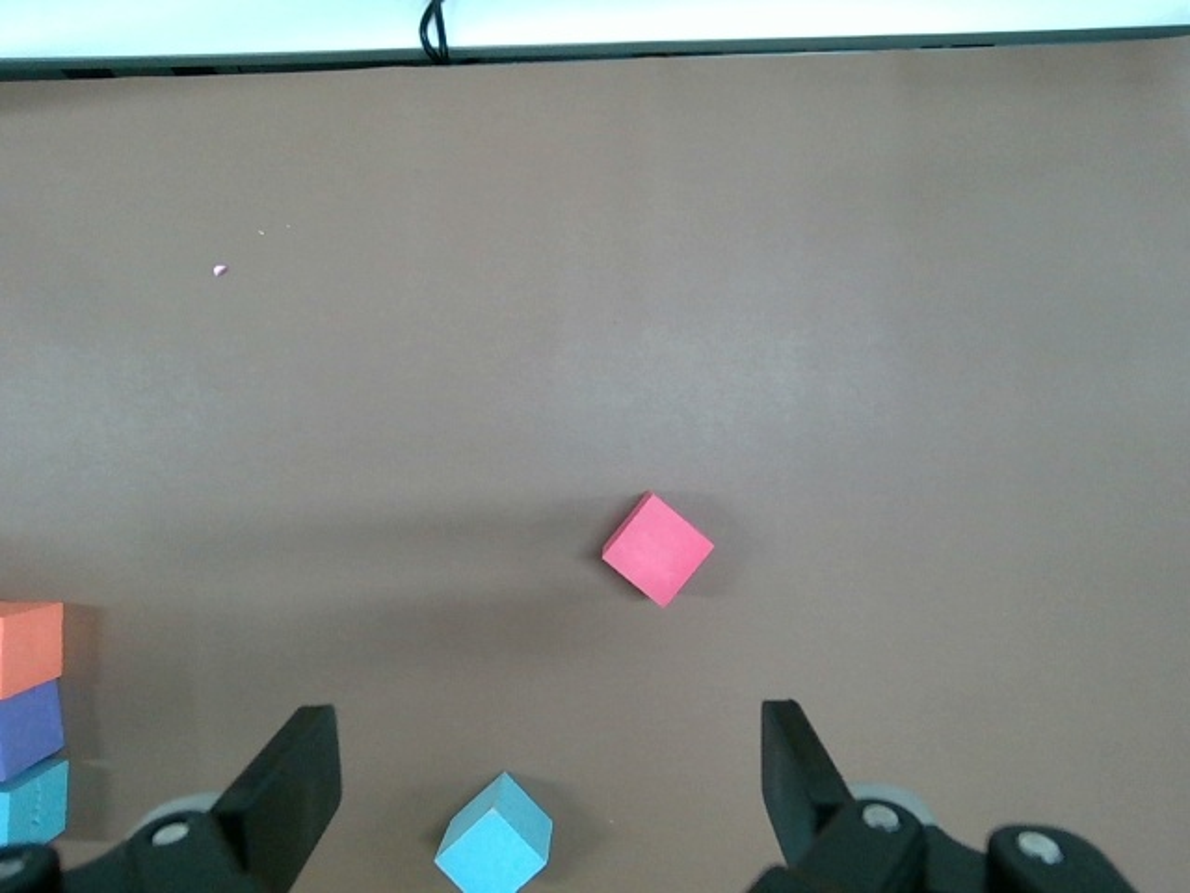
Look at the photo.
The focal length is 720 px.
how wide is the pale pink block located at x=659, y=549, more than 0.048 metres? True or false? True
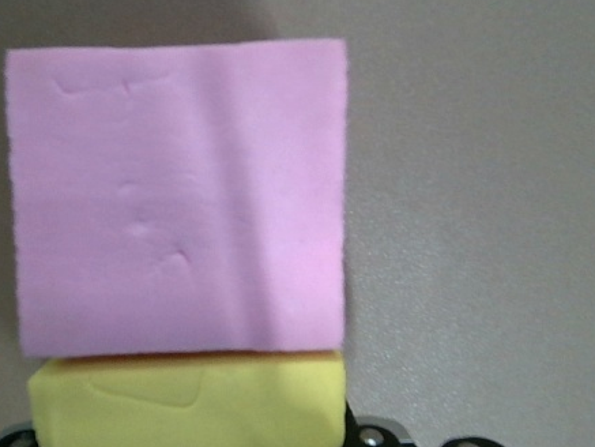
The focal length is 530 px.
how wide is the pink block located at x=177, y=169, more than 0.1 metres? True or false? False
